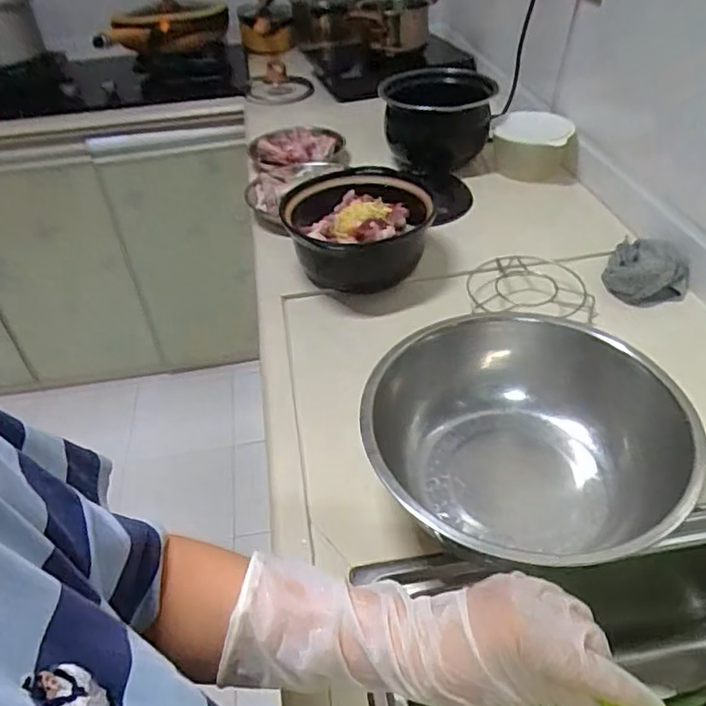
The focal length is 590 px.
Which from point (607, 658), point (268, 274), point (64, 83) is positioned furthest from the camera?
point (64, 83)

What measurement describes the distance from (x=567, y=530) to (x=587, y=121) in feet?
2.626

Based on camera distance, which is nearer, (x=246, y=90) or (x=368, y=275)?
(x=368, y=275)

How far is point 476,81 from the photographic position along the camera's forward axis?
3.660 ft

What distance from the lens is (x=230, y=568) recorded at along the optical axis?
1.207ft

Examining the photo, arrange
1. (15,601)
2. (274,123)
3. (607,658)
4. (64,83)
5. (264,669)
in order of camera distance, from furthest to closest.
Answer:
(64,83)
(274,123)
(264,669)
(607,658)
(15,601)

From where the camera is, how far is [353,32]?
4.877 feet

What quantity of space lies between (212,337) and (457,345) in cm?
137.2

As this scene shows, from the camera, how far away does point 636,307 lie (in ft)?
2.533

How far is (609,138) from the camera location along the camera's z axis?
107.8 centimetres

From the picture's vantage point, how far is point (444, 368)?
0.619 m

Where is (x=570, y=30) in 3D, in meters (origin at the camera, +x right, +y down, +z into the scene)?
(0.365, -0.542, 0.997)

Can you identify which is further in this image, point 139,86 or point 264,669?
point 139,86

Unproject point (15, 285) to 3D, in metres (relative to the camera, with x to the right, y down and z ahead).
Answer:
(-0.943, -0.188, 1.661)

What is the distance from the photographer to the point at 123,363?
182.3cm

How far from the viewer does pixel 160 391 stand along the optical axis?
1.849m

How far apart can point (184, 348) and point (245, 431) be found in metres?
0.332

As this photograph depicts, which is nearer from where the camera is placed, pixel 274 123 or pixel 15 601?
pixel 15 601

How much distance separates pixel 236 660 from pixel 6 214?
1.614m

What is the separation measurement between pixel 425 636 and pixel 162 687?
0.145 m

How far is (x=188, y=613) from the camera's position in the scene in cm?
34.3

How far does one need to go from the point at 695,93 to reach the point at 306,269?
774mm

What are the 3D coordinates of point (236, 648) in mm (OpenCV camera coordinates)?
(-65, 166, 334)
